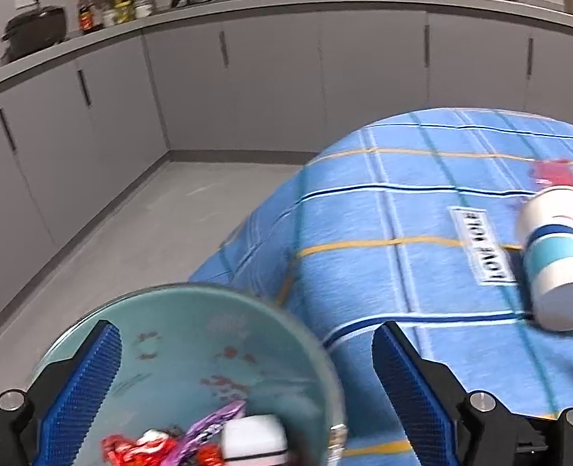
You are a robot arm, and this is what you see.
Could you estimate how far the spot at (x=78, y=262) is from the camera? approx. 1.267 m
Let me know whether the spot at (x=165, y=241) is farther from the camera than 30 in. yes
